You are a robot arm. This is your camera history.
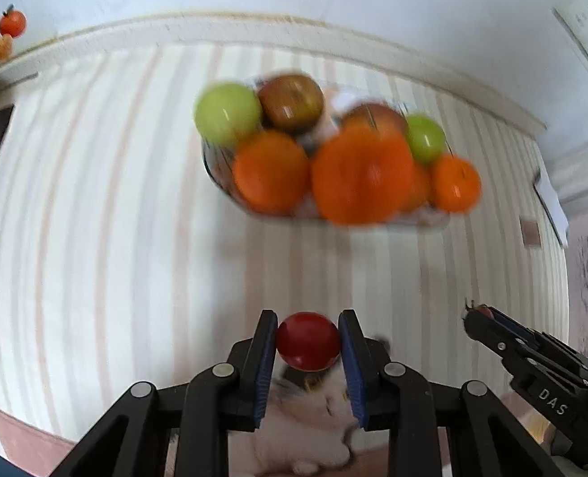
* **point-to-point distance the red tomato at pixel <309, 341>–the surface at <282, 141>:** 16 cm.
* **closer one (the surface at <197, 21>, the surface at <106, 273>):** The surface at <106, 273>.
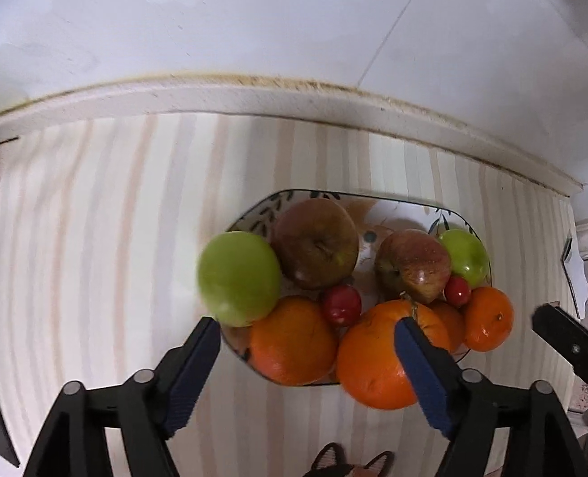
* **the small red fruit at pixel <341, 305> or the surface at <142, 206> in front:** The small red fruit at pixel <341, 305>.
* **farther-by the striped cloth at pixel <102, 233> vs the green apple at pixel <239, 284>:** 6 cm.
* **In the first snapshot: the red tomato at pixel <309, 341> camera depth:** 11 cm.
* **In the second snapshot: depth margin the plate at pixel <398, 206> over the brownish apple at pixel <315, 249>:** 6 cm.
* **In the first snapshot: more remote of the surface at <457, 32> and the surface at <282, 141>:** The surface at <457, 32>.
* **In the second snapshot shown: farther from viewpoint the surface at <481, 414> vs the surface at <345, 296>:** The surface at <345, 296>.
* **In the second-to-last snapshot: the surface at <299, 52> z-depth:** 30 cm.
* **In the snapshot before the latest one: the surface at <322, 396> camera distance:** 22 cm.
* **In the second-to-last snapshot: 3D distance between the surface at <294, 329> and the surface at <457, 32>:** 40 cm.
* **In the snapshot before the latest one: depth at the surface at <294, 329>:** 11 cm.
